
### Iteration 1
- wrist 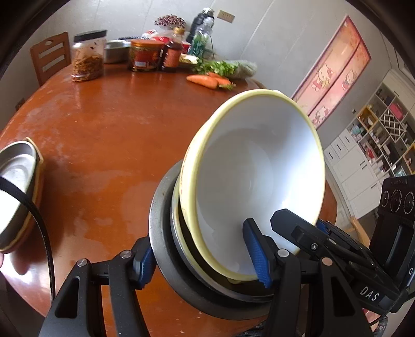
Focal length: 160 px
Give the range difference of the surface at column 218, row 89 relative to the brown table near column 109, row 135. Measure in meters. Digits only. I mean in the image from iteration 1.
0.229
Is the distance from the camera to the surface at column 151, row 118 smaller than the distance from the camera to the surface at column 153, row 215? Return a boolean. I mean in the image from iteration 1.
False

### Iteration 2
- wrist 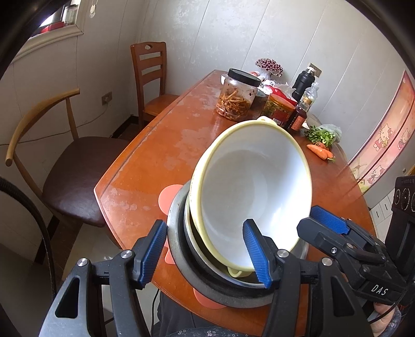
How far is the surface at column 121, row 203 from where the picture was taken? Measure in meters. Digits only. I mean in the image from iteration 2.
0.199
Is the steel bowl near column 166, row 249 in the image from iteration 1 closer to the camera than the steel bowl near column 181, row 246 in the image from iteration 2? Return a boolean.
True
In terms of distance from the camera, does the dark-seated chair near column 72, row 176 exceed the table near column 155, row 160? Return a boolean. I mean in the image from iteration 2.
True
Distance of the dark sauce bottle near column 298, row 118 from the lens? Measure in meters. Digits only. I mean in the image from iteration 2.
0.455
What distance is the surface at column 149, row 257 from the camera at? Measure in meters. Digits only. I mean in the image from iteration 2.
0.078
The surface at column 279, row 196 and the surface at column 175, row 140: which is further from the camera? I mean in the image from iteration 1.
surface at column 175, row 140
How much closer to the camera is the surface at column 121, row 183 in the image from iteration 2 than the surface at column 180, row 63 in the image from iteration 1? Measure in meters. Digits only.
0.214
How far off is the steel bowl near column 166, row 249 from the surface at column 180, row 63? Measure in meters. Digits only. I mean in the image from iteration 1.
0.568
